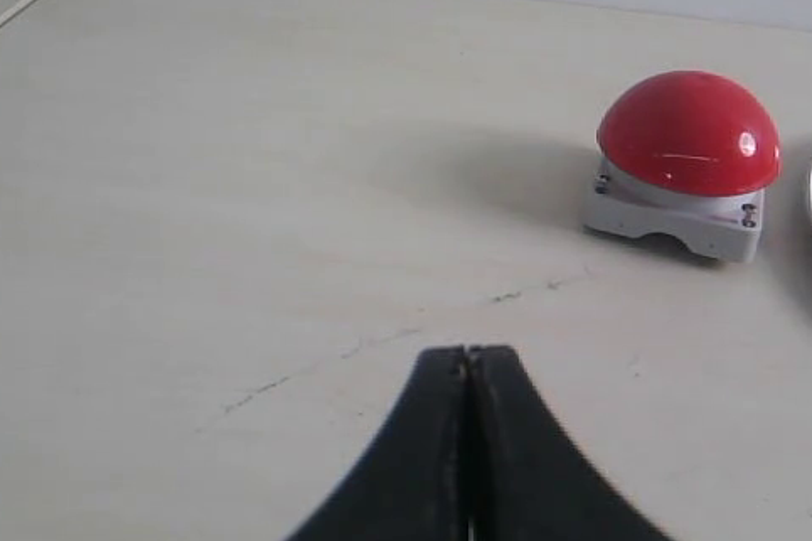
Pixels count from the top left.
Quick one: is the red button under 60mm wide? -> no
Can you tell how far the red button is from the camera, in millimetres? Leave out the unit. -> 345
